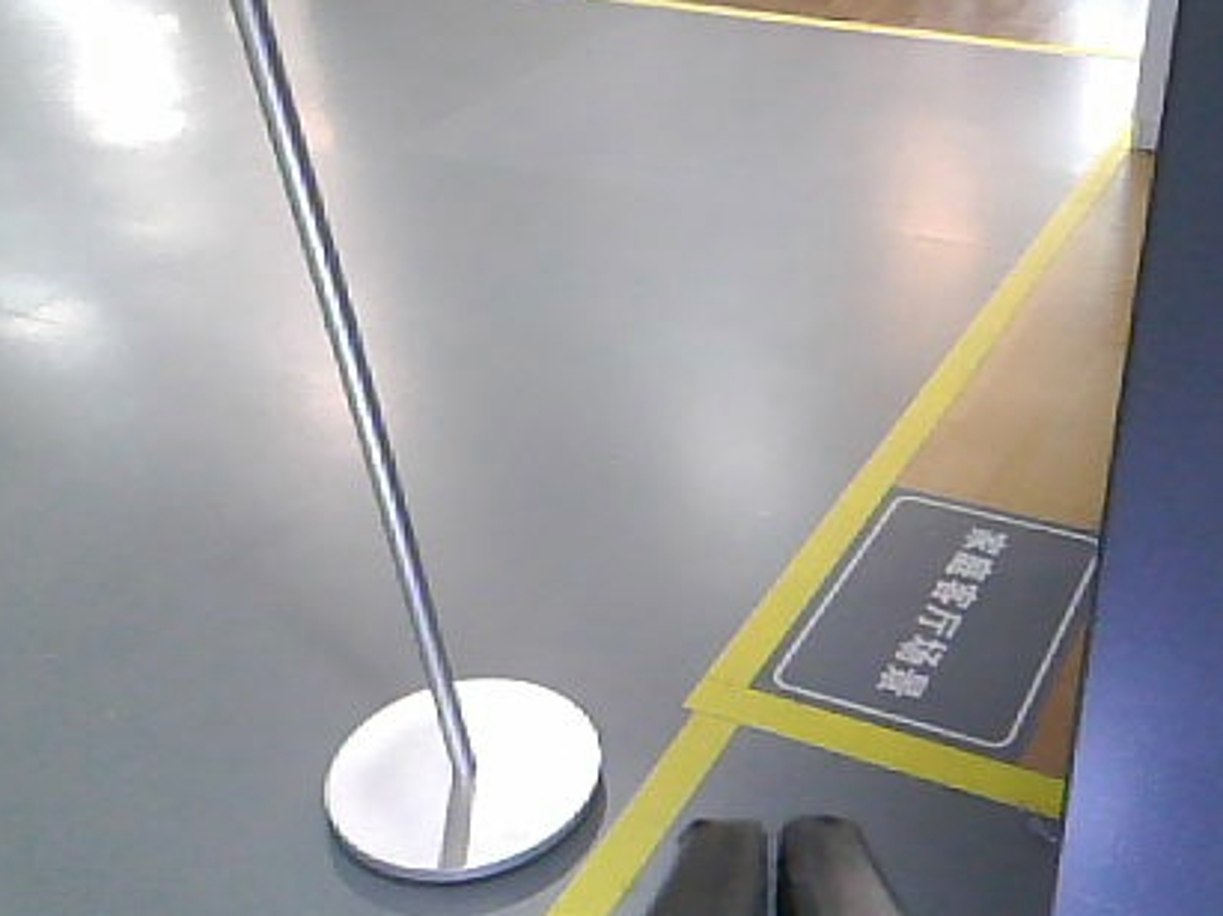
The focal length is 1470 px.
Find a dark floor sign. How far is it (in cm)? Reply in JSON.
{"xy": [938, 629], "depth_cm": 176.4}
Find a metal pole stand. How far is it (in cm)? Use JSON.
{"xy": [462, 777], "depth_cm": 150.2}
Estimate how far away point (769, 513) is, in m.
1.99
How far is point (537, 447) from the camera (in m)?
2.14
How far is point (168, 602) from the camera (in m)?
1.84
